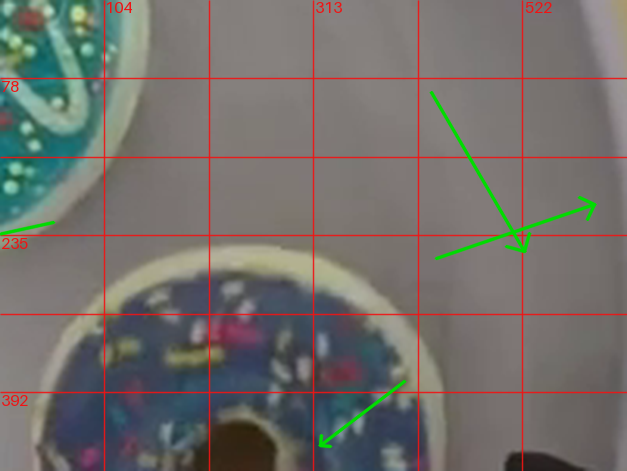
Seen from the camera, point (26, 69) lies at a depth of 0.10m.
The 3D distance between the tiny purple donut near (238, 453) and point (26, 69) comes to 0.05m.
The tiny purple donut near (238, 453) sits 0.11m from the camera.
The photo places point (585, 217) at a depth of 0.13m.
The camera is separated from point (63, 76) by 0.11m.
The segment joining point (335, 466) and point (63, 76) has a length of 0.05m.
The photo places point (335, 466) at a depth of 0.11m.
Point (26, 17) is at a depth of 0.10m.
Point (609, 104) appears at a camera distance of 0.13m.
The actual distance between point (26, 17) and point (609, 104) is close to 0.07m.
